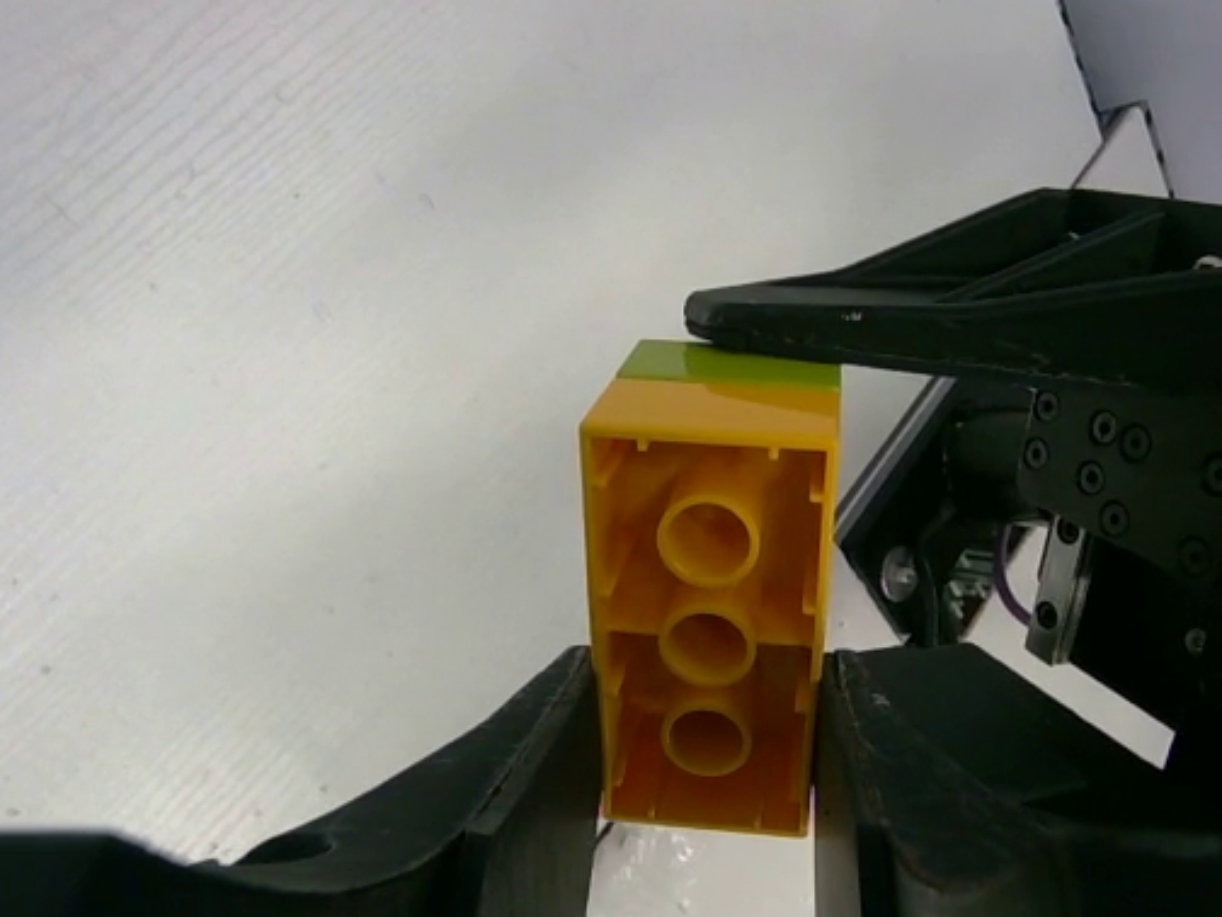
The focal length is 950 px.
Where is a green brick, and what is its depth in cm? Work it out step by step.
Location: (658, 360)
Opposite edges: (629, 358), (840, 370)
Span in the image = sqrt((840 - 629)**2 + (370 - 358)**2) = 211 px
Real span ~ 3.0 cm
Depth = focal length * real span / span in the image = 950 * 3.0 / 211 = 13.5 cm
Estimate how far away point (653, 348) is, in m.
0.139
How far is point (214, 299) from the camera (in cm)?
27.4
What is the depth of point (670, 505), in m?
0.116
